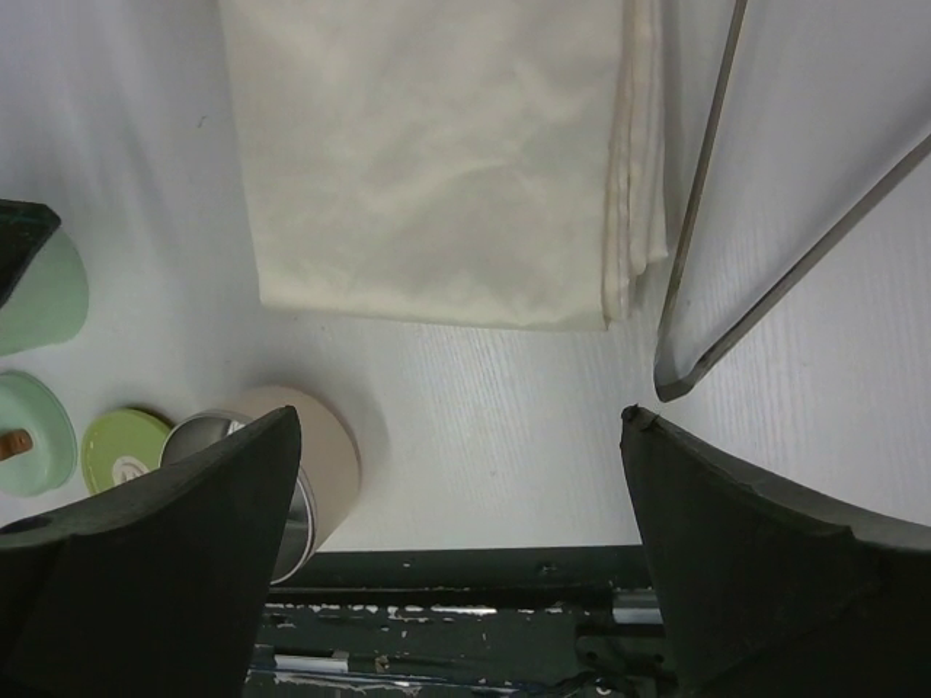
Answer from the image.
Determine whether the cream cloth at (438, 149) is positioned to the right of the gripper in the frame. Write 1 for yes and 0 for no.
0
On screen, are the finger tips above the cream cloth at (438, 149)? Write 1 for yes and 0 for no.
0.
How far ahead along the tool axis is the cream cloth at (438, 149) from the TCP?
Around 187mm forward.
